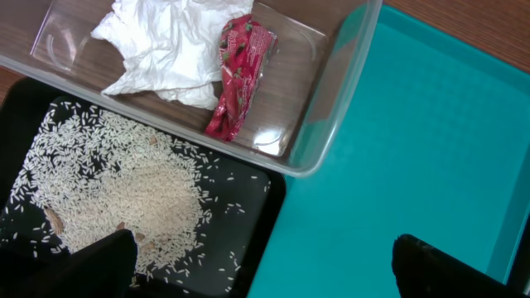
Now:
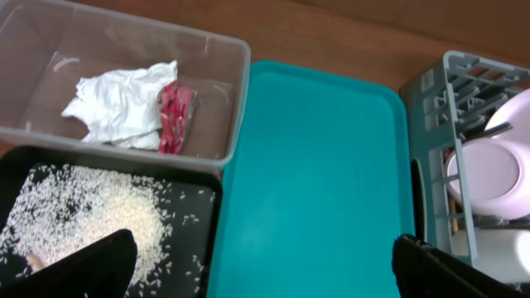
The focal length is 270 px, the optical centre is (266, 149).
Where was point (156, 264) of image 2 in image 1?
[187, 252]
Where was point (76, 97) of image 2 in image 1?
[112, 11]
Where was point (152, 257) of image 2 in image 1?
[184, 243]
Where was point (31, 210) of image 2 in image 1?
[50, 156]
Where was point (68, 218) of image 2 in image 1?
[92, 176]
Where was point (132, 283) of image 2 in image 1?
[157, 266]
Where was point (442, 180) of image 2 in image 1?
out of view
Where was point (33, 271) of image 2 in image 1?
[51, 228]
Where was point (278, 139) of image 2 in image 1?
[368, 128]
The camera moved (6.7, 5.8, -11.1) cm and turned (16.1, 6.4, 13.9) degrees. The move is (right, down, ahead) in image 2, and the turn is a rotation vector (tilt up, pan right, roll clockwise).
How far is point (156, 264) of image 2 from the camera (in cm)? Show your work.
Match in image 1: (187, 252)
Lens distortion: small
With the camera's turn undone = (187, 252) rotated by (-16.1, -6.4, -13.9) degrees = (179, 384)
Shift in y = 384 - 264 = 120 px
Pixels from centre = 384 - 149 = 235 px
Depth = (focal length * move down - pixels from centre * move ahead) / shift = (270 * 5.8 - 235 * (-11.1)) / 120 = (1566 - (-2608.5)) / 120 = 4174.5 / 120 = 34.8 cm
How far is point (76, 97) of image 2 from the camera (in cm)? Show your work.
Match in image 1: (112, 11)
Lens distortion: small
With the camera's turn undone = (112, 11) rotated by (-16.1, -6.4, -13.9) degrees = (64, 132)
Shift in y = 132 - 97 = 35 px
Pixels from centre = 132 - 149 = -17 px
Depth = (focal length * move down - pixels from centre * move ahead) / shift = (270 * 5.8 - (-17) * (-11.1)) / 35 = (1566 - 188.7) / 35 = 1377.3 / 35 = 39.4 cm
